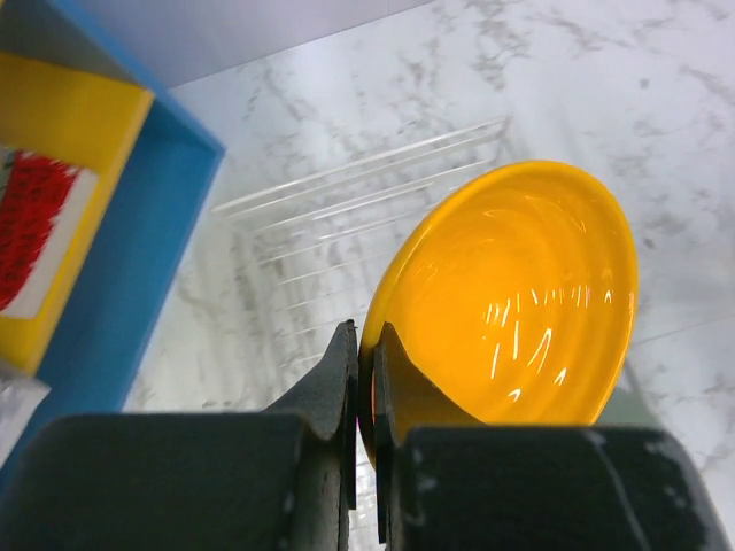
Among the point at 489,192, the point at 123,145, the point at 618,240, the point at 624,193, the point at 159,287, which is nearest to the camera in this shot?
the point at 489,192

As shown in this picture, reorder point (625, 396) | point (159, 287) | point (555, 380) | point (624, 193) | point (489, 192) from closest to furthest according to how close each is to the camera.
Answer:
point (489, 192) < point (555, 380) < point (625, 396) < point (624, 193) < point (159, 287)

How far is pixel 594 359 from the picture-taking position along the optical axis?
0.189 meters

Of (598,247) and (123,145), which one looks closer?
(598,247)

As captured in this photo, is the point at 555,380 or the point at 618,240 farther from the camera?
the point at 555,380

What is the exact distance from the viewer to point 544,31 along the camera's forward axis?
498 mm

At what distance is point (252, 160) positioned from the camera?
1.726ft

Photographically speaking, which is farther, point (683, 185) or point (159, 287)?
point (159, 287)

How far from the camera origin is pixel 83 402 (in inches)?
19.34

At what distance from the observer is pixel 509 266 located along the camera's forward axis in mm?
177

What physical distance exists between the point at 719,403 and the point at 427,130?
0.388 m

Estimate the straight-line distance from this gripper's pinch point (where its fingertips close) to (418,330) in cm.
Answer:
2.1

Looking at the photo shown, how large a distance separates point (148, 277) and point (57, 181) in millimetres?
161

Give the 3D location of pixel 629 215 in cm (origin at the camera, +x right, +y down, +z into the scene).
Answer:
(25.6, -6.2, 44.7)

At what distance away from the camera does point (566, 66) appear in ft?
1.596

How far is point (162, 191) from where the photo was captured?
0.524 metres

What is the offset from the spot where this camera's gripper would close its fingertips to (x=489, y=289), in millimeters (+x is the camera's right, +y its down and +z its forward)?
(47, -14, 28)

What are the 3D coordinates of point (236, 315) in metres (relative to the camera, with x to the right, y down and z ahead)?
(-0.152, 0.042, 0.494)

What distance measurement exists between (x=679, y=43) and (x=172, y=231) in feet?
1.930

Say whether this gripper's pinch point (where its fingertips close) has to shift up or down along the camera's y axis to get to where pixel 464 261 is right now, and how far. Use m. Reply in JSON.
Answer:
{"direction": "up", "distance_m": 0.024}

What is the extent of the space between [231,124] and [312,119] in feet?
0.334

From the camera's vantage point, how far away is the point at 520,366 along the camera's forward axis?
190 mm

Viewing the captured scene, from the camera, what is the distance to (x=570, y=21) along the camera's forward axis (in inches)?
19.50

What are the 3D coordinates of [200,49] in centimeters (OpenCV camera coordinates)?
(-20.2, -26.4, 51.8)

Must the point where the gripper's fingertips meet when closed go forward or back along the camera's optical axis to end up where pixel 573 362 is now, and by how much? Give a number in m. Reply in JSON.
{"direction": "forward", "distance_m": 0.042}

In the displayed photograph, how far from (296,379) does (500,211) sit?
0.359 metres

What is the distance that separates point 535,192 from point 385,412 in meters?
0.109
